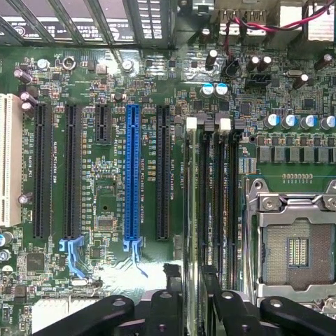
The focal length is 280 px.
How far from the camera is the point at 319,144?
19.3cm

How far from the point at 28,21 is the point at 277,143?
0.177m

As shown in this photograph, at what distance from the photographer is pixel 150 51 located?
0.196m

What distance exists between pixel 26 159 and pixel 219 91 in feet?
0.463

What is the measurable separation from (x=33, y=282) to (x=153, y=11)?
0.623 feet

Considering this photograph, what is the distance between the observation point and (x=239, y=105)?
19.4cm

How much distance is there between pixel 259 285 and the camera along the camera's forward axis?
0.186 m

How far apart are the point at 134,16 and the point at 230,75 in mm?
75

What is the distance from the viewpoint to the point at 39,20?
0.548 ft

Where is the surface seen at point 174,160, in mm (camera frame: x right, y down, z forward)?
(5, -5, 193)

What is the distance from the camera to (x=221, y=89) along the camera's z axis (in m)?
0.186

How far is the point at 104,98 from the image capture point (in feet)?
0.639

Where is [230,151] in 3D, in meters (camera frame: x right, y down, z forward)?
(0.043, -0.011, 0.191)

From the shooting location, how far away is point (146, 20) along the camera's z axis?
162mm
